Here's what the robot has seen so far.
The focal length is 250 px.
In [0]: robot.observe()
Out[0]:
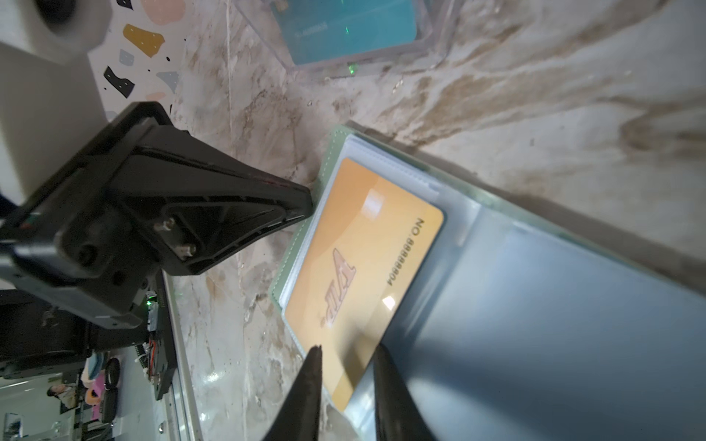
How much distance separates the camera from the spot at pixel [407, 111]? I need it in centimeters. About 10.3 cm.
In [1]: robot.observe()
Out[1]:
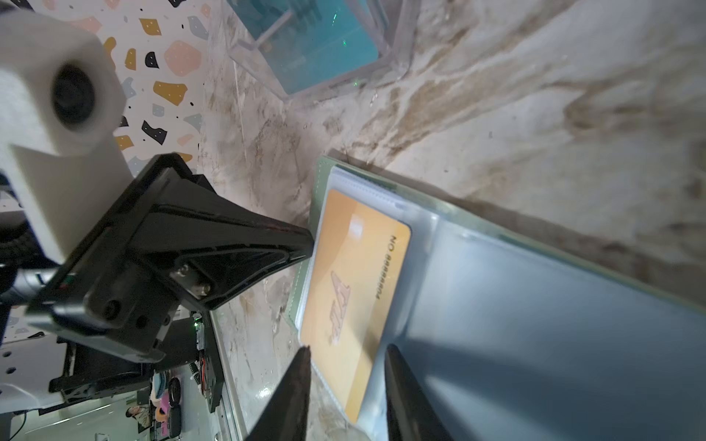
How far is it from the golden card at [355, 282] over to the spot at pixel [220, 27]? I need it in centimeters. About 42.0 cm.
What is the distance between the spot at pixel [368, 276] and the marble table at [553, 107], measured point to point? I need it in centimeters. About 7.7 cm.
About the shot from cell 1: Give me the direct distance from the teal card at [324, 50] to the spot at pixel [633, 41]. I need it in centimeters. About 10.2 cm.
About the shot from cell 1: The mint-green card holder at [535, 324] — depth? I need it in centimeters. About 6.2 cm.
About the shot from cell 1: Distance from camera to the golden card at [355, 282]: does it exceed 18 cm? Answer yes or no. No.
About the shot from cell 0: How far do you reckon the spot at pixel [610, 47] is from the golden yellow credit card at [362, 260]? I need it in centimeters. About 9.1 cm.
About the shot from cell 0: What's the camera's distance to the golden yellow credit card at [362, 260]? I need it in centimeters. About 9.8 cm.
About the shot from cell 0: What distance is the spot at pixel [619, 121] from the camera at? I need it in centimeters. About 6.1 cm.
